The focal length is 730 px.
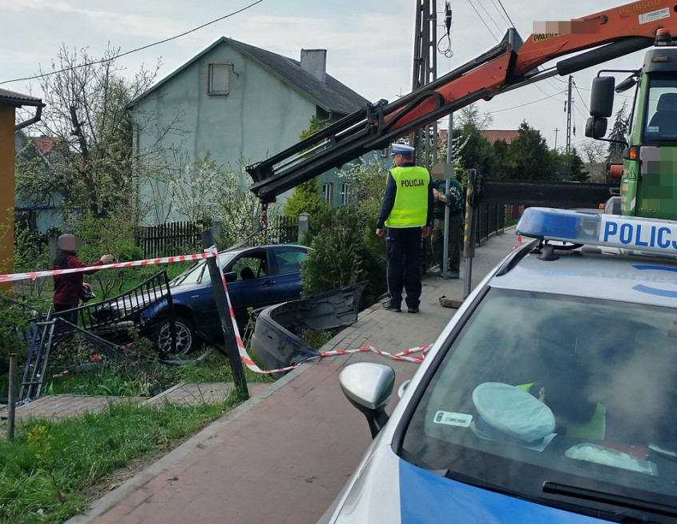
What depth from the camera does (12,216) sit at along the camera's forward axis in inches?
454

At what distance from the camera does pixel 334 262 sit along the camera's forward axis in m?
9.94

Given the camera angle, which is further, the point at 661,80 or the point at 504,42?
the point at 504,42

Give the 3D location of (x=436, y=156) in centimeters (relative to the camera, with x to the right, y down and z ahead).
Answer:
(201, -217, 1518)

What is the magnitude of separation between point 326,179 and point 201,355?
24.2m

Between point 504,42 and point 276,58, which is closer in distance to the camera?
point 504,42

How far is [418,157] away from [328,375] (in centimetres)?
822

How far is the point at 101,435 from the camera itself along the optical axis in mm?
5253

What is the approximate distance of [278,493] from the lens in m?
4.36

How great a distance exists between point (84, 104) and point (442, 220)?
61.7 ft

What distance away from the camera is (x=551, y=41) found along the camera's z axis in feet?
30.0

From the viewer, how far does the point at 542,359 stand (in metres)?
2.70

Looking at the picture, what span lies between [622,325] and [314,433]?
314 cm

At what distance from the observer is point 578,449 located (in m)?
2.43

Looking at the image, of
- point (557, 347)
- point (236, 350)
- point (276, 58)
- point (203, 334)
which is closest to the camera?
point (557, 347)

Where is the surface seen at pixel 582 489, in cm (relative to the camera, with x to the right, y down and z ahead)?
(74, 69, 223)

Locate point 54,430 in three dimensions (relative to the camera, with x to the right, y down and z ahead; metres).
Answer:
(-2.13, 1.26, 5.46)

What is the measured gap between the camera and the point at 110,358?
878 centimetres

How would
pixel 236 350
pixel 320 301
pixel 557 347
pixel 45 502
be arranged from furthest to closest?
pixel 320 301 > pixel 236 350 > pixel 45 502 > pixel 557 347

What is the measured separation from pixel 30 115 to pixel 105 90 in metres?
5.34

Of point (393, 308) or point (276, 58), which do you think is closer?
point (393, 308)

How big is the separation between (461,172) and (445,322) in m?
13.2

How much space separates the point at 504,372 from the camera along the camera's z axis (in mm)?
2695
